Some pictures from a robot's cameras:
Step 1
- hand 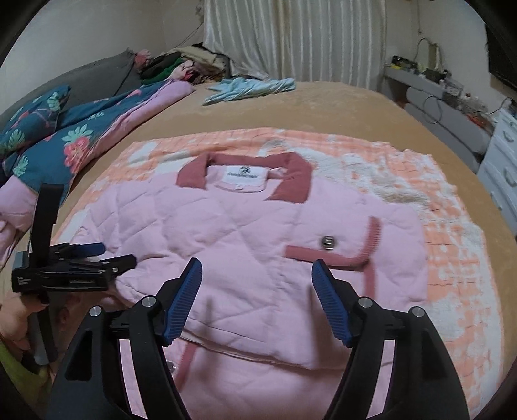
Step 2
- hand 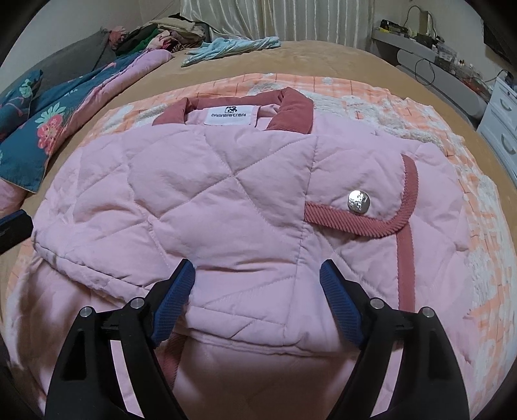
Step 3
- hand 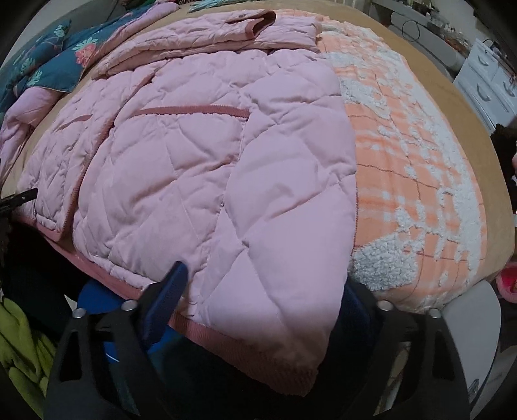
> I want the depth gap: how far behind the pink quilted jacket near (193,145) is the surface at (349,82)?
Estimated 7.1 centimetres.
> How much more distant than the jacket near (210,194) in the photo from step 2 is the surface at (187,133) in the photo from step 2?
Around 2.8 centimetres, I think.
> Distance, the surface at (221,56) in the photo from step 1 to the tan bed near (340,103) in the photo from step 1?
I get 190.2 centimetres.
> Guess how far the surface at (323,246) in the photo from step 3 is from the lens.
Around 9.0 centimetres.
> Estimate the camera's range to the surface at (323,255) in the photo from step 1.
Roughly 16.4 centimetres from the viewpoint.
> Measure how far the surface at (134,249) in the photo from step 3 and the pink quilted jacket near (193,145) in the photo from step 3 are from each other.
About 9.2 centimetres, straight-line.
